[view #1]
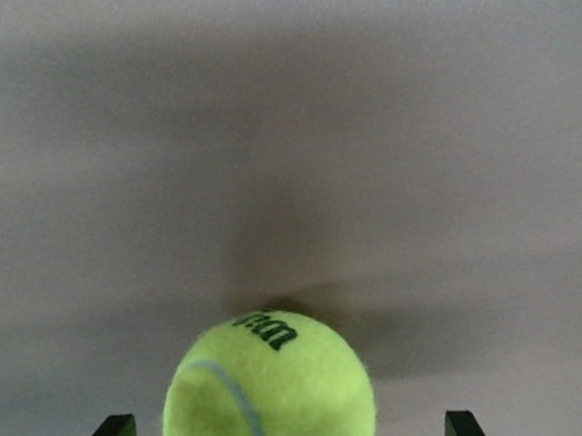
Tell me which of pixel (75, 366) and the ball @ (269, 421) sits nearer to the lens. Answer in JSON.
{"estimate": "ball @ (269, 421)"}
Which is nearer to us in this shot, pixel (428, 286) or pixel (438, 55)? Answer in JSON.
{"estimate": "pixel (438, 55)"}
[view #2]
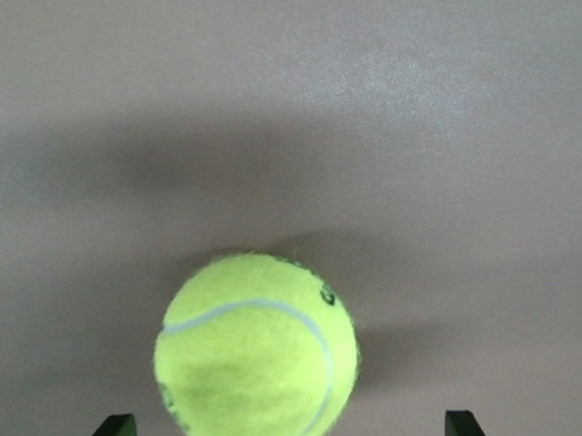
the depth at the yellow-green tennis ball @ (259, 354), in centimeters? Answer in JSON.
{"estimate_cm": 15}
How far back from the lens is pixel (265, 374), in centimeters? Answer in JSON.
{"estimate_cm": 15}
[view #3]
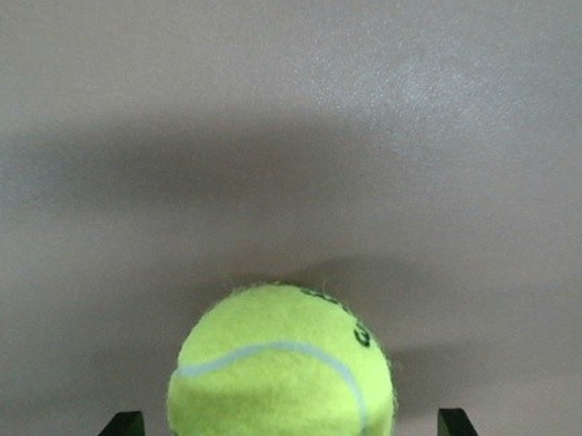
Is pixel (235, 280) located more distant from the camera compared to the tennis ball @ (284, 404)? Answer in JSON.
{"estimate": true}
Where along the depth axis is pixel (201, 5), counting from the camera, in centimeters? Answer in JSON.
{"estimate_cm": 17}
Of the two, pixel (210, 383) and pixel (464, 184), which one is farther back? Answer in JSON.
{"estimate": "pixel (464, 184)"}
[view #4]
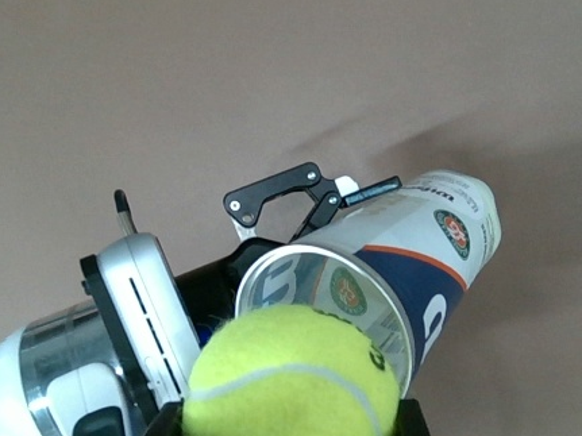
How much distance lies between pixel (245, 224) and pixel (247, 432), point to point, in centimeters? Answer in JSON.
{"estimate_cm": 17}
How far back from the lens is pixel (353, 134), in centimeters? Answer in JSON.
{"estimate_cm": 39}
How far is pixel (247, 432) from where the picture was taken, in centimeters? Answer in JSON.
{"estimate_cm": 13}
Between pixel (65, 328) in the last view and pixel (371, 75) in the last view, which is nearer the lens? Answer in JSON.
{"estimate": "pixel (65, 328) in the last view"}
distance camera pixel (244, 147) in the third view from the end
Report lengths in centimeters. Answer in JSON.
{"estimate_cm": 20}
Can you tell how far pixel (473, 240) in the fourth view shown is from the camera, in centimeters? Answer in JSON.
{"estimate_cm": 27}
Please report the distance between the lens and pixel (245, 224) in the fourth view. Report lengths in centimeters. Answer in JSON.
{"estimate_cm": 29}
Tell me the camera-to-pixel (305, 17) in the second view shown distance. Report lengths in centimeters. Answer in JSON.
{"estimate_cm": 19}
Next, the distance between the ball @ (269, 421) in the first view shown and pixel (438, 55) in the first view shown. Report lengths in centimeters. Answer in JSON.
{"estimate_cm": 11}
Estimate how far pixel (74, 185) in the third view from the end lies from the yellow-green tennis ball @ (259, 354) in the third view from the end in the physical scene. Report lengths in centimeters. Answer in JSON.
{"estimate_cm": 10}
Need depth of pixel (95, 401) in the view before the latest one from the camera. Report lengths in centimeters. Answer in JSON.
{"estimate_cm": 19}
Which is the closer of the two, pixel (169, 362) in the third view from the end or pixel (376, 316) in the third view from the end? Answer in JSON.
{"estimate": "pixel (169, 362) in the third view from the end"}
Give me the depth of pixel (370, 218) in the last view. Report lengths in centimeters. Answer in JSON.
{"estimate_cm": 23}
